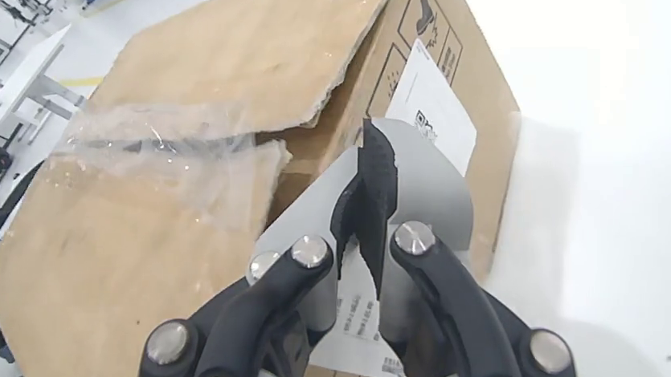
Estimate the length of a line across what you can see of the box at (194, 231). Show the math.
True size ≈ 30.7 cm
Edges: (14, 351), (485, 39)
Size in the image = √((485 - 14)² + (351 - 39)²) = 565 px
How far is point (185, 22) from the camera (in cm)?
26.0
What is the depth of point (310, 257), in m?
0.082
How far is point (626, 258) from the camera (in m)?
0.199
